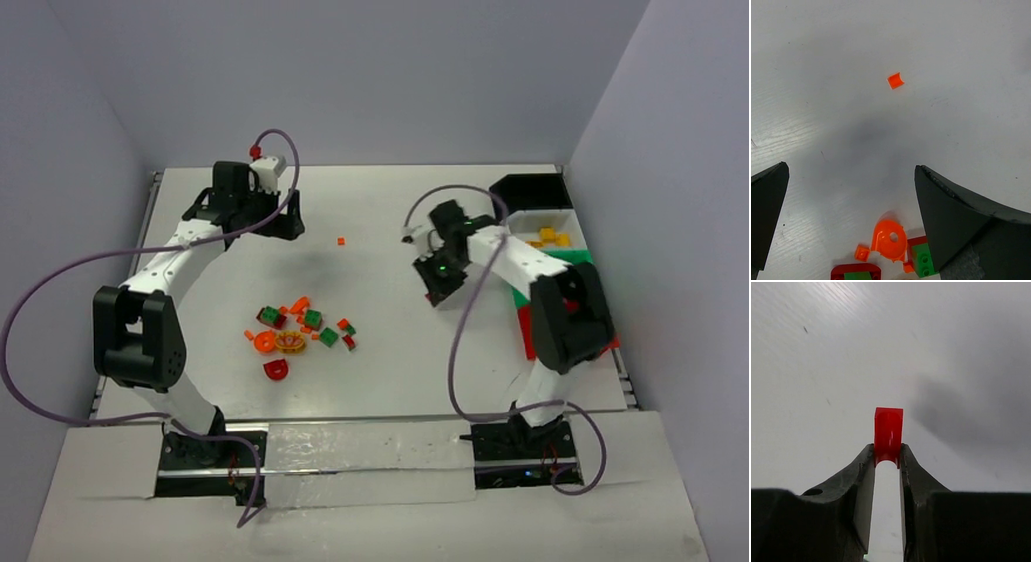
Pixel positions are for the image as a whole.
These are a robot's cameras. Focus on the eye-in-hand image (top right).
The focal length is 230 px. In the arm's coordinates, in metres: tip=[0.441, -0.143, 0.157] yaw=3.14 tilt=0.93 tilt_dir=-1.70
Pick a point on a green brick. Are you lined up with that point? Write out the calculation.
Green brick: at (923, 258)
Spot straight below the gripper: (837, 158)
Offset right in the image ≈ 0.103 m
Offset up in the image ≈ -0.119 m
Image right, in the arm's axes = (cos(yaw), sin(yaw)) = (cos(3.14), sin(3.14)) = (-1.000, 0.002)
Image up, in the arm's axes = (-sin(yaw), cos(yaw)) = (-0.002, -1.000)
Move = offset right × image right + offset up × image up = 0.103 × (-1.000, 0.002) + (-0.119) × (-0.002, -1.000) = (-0.103, 0.119) m
New position = tip + move = (0.441, -0.143) + (-0.103, 0.119) = (0.338, -0.024) m
Length of the move = √((-0.103)² + 0.119²) = 0.157 m
Lined up (within 0.02 m)? 0.157 ≥ 0.02, so no
